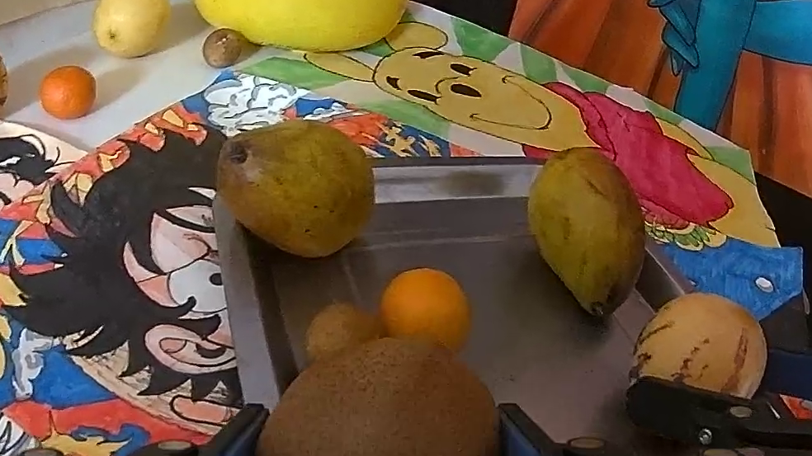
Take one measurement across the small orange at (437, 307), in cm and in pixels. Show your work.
Actual size ≈ 3.1 cm
Edges: (382, 295), (469, 315)
Size in pixels = √((469 − 382)² + (315 − 295)²) = 89 px
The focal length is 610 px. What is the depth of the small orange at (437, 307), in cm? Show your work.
Distance = focal length × actual size ÷ size in pixels = 610 × 3.1 ÷ 89 = 21.2 cm
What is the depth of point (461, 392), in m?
0.126
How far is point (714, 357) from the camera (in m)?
0.179
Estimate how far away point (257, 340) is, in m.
0.197
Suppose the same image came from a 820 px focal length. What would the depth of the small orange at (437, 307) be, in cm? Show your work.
Distance = focal length × actual size ÷ size in pixels = 820 × 3.1 ÷ 89 = 28.6 cm
